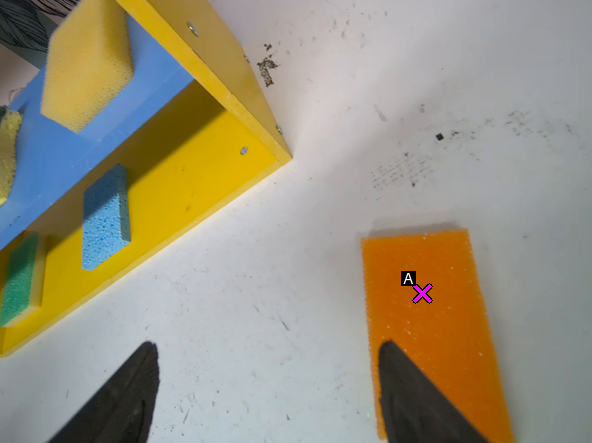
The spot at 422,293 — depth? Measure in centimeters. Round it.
The camera is 19 cm from the spot at 422,293.
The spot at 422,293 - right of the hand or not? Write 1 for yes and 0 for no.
1
